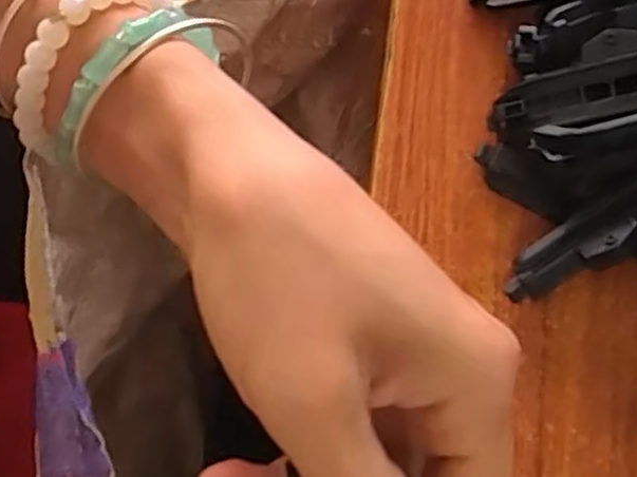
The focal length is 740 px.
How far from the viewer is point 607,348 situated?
0.25 m

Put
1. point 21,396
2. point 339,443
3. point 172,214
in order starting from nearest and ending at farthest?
1. point 339,443
2. point 172,214
3. point 21,396

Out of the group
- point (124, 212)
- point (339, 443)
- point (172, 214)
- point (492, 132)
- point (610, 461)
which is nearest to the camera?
point (339, 443)

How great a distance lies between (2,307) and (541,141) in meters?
0.35

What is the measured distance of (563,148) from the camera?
23.4 cm

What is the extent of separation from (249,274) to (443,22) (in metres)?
0.17

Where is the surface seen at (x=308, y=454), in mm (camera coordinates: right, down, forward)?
(-2, 42, 146)

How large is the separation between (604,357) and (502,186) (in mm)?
68

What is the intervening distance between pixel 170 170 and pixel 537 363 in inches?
5.57

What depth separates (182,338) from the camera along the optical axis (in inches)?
17.44

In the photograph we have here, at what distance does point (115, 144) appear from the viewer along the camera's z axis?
0.633 ft

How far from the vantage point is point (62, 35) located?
198mm

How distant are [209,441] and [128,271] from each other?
14.5 cm

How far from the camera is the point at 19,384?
44.8 cm

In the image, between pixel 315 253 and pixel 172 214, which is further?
pixel 172 214

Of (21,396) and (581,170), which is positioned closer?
(581,170)

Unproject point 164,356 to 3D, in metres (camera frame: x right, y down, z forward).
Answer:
(-0.091, 0.069, 0.441)

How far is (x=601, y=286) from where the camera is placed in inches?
9.84

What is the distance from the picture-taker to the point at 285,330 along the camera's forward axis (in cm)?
14.5

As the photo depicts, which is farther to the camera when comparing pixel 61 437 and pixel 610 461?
pixel 61 437

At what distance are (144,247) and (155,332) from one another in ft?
0.27

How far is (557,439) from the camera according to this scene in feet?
0.78

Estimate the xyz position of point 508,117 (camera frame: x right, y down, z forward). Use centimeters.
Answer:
(6.5, -4.1, 25.2)
